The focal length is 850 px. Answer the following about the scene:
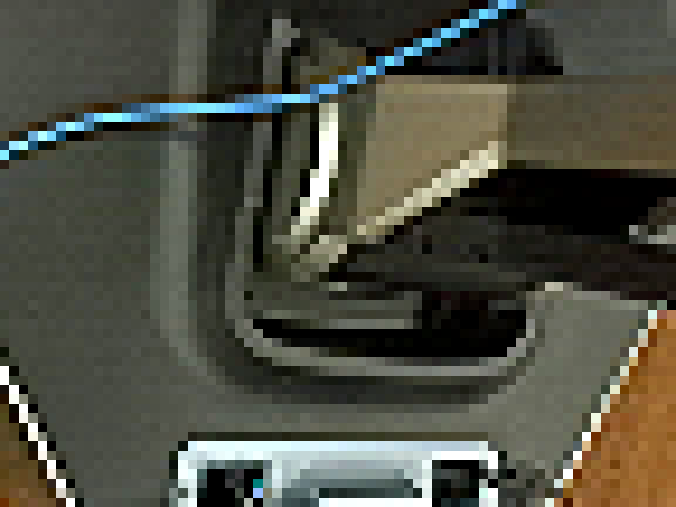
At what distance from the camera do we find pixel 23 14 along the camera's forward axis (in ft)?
1.340

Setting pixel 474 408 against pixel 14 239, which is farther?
pixel 474 408

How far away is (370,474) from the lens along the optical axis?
516mm

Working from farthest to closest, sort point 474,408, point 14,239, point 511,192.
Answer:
1. point 474,408
2. point 14,239
3. point 511,192

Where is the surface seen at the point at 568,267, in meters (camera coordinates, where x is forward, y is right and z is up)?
(0.304, 0.082, -0.005)

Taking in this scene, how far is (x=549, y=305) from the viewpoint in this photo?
22.92 inches

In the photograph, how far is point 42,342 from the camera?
0.410 m

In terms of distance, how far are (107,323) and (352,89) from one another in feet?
0.548

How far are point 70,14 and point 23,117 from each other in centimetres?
5.7

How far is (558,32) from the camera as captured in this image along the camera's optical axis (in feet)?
1.921

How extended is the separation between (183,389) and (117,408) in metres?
0.035

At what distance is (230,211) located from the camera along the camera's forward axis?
1.429 ft

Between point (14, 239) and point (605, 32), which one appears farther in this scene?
point (605, 32)

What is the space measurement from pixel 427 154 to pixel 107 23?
0.604 ft

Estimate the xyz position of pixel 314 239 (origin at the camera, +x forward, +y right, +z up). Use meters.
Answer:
(0.404, -0.011, 0.007)

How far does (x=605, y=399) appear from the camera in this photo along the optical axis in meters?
0.621

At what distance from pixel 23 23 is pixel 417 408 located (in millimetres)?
313

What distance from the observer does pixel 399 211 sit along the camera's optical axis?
0.362 meters

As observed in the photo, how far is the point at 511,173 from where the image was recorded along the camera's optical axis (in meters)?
0.348

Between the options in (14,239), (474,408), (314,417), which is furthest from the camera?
(474,408)

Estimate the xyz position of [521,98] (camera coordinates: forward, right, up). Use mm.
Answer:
(322, 69, 59)

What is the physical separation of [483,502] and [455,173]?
0.952ft
